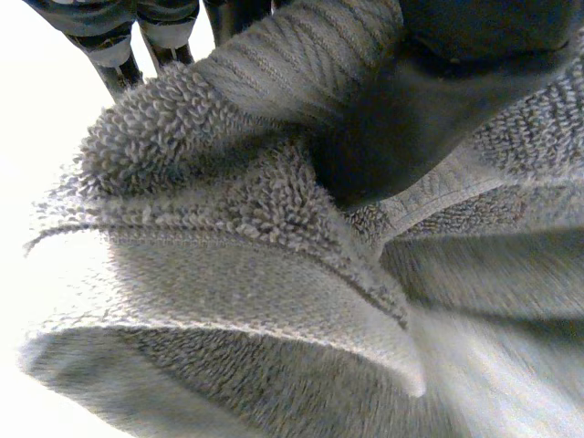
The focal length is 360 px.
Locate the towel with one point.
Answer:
(229, 265)

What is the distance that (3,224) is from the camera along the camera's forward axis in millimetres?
517
